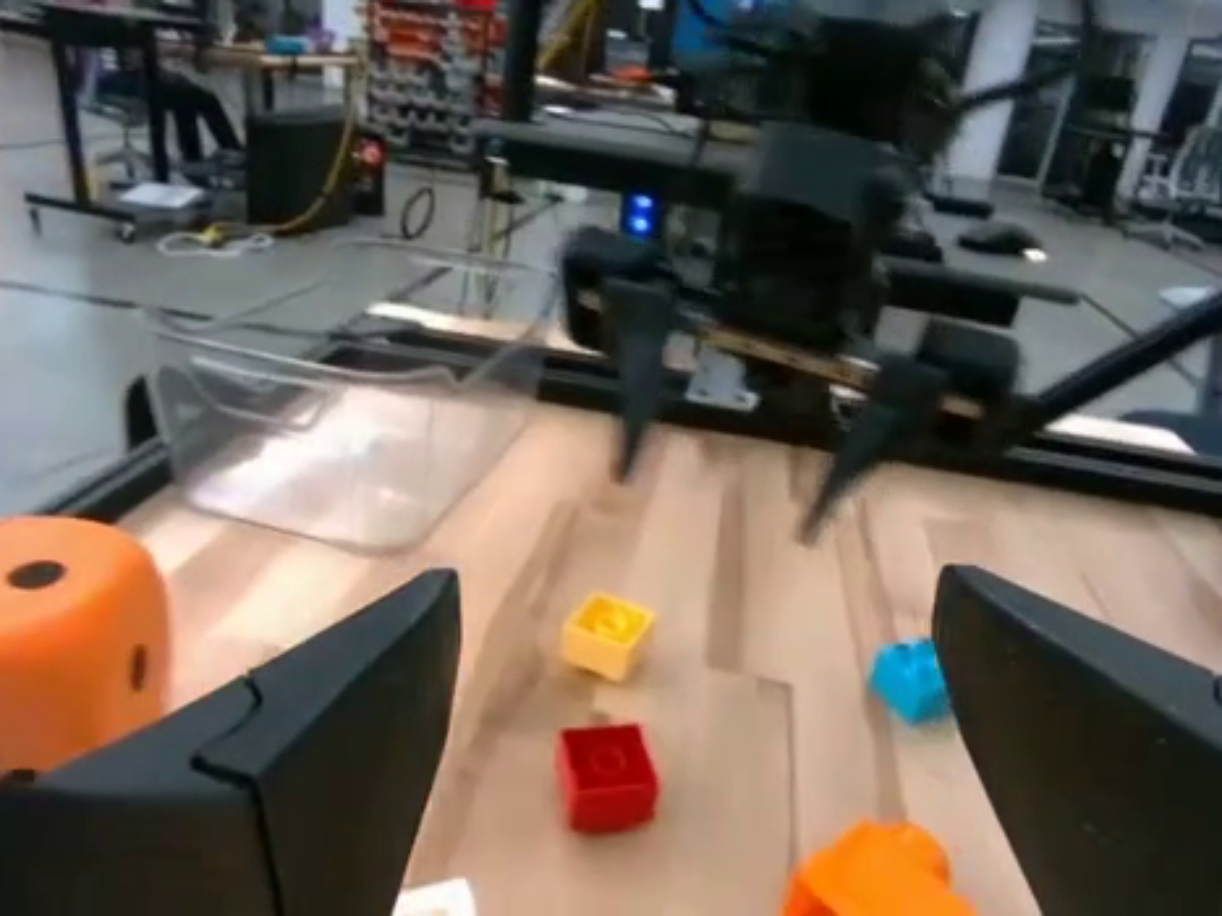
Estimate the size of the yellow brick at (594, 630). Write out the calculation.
Physical size: about 3.5 cm
Opposite edges: (569, 620), (639, 649)
Apparent size = sqrt((639 - 569)^2 + (649 - 620)^2) = 76 px
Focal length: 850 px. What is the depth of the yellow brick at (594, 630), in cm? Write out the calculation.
Depth = focal length * physical size / apparent size = 850 * 3.5 / 76 = 39.1 cm
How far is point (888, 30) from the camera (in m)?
0.31
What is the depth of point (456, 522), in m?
0.49
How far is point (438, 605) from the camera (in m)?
0.09
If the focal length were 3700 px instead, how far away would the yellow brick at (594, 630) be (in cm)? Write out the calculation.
Depth = focal length * physical size / apparent size = 3700 * 3.5 / 76 = 170.4 cm
